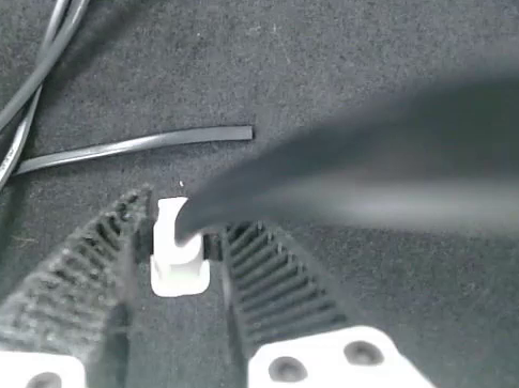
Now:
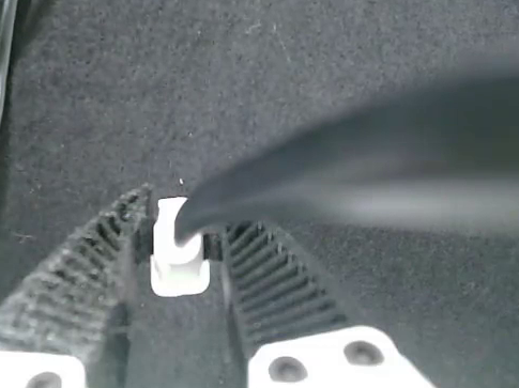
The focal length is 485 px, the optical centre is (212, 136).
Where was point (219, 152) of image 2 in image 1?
[220, 154]
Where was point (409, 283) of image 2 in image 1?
[409, 285]
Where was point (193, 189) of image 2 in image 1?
[193, 191]
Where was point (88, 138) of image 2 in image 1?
[88, 141]
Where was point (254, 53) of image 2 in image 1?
[253, 56]
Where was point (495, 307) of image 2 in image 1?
[496, 308]
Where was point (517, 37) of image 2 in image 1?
[517, 38]
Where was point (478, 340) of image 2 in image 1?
[479, 341]
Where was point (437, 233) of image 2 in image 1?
[437, 234]
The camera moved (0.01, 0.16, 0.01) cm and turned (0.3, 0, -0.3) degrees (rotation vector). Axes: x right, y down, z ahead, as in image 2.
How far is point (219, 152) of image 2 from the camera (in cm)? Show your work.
Same point in image 1: (220, 154)
Lens distortion: small
Without the rotation = (220, 154) rotated by (-0.3, 0, 0.3) degrees = (220, 157)
Parallax in y = 157 - 152 = 5 px, too small to triangulate
Depth ~ 16.6 cm
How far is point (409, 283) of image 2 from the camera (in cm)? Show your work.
Same point in image 1: (409, 285)
Lens distortion: small
Without the rotation = (409, 285) rotated by (-0.3, 0, 0.3) degrees = (409, 289)
Parallax in y = 289 - 283 = 6 px, too small to triangulate
Depth ~ 15.8 cm
